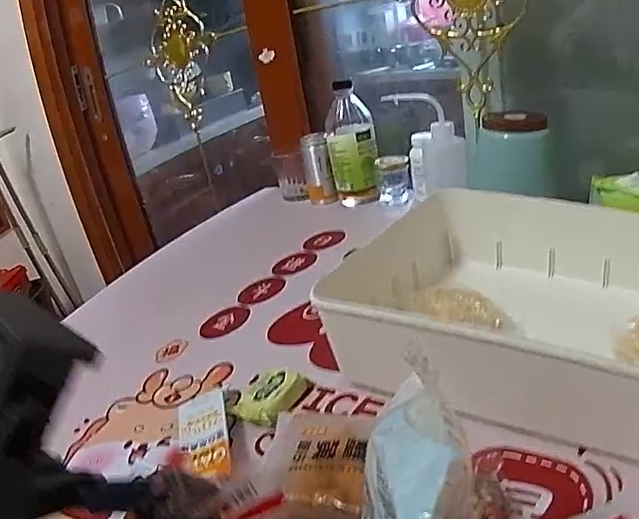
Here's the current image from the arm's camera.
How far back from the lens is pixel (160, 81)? 45.8 inches.
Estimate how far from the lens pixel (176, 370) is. 20.4 inches.
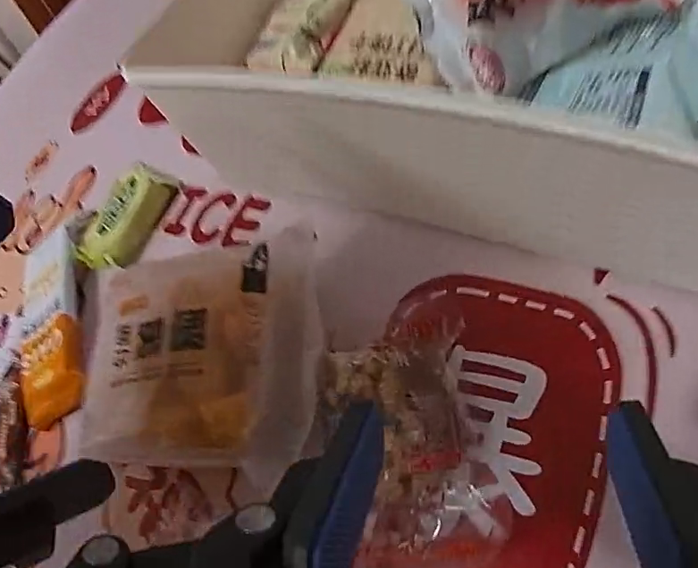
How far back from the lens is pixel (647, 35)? 6.9 inches.
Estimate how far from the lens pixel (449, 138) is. 6.2 inches.
